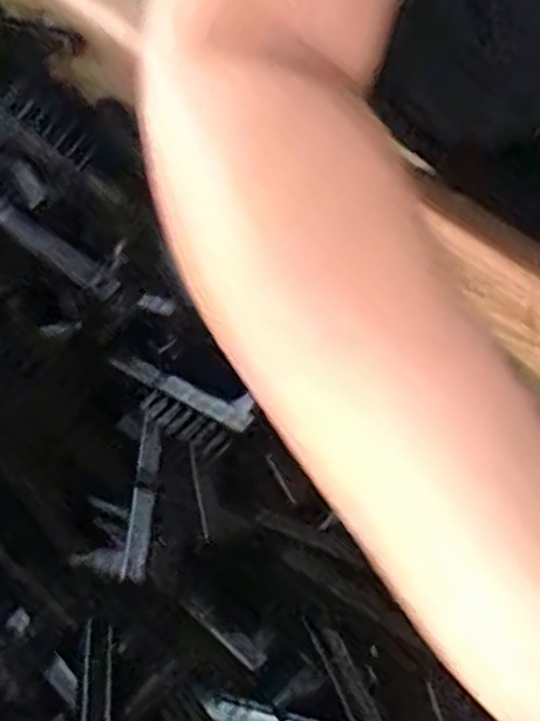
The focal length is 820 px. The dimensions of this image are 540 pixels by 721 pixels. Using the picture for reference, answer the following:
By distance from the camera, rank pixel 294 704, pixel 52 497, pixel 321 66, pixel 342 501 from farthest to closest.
pixel 52 497, pixel 294 704, pixel 321 66, pixel 342 501

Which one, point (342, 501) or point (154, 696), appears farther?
point (154, 696)

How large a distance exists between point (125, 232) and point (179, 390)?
11.0cm

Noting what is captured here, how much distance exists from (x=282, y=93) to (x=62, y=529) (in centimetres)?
34.8

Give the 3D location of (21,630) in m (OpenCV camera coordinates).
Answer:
(-0.145, 0.157, 0.480)

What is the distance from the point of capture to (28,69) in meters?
0.539

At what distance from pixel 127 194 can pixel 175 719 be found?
31.5cm

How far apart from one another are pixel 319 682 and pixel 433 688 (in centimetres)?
7.0

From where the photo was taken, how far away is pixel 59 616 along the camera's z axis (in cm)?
49.0

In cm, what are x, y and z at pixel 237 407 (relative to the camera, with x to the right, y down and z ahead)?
(-2.0, 2.8, 48.7)

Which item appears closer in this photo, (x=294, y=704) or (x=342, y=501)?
(x=342, y=501)

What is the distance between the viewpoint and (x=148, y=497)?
1.532ft

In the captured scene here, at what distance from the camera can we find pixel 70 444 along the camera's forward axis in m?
0.531

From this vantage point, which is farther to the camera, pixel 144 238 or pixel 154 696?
pixel 144 238

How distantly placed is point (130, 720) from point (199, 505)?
0.406 ft

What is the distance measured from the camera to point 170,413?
1.627 feet

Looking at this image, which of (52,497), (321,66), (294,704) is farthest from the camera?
(52,497)

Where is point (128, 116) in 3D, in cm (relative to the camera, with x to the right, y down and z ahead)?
(-9.4, -16.1, 54.0)

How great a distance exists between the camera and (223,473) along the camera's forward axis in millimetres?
472

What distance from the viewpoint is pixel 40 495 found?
51.9 centimetres

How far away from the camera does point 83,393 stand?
53.2 centimetres

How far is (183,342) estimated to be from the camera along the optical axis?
0.515 metres

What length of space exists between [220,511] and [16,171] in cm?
25.5
